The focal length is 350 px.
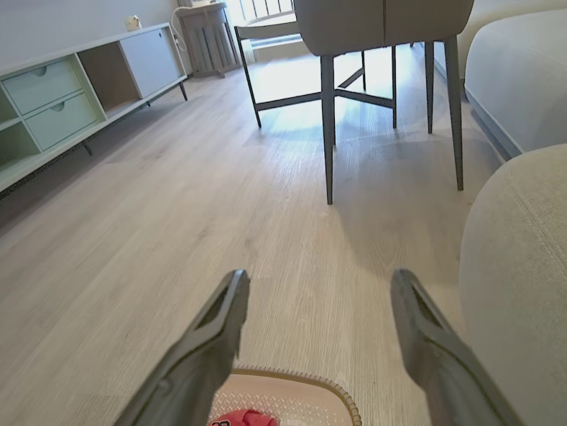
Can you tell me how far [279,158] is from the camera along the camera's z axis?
1419 mm

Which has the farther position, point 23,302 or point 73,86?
point 73,86

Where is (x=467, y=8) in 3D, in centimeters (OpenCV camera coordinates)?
(43.3, -48.3, 79.3)

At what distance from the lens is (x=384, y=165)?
1.179m

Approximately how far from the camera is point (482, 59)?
117.3cm

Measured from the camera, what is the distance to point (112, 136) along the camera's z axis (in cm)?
229.4

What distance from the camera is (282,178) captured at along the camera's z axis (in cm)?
126.9

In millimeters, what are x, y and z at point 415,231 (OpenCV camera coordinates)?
(330, 45, 854)

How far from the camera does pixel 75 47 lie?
5.979 feet

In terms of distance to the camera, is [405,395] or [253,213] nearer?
[405,395]

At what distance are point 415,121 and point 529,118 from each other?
0.625 m

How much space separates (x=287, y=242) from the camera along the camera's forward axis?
942mm

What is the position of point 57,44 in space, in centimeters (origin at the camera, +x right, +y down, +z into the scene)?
(-123.2, -91.8, 202.7)

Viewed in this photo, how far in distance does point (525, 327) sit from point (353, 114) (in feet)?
4.888

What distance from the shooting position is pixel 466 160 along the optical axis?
1.074m

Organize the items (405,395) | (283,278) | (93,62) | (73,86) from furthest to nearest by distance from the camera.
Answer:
(93,62), (73,86), (283,278), (405,395)

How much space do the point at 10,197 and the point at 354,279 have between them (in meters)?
1.773

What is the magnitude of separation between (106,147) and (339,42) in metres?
1.680

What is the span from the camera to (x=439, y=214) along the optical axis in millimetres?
889

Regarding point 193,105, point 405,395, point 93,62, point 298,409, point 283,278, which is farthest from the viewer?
point 193,105

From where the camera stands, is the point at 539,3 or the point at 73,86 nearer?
the point at 539,3

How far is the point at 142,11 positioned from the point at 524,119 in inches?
107.95

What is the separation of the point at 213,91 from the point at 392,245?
2.305m
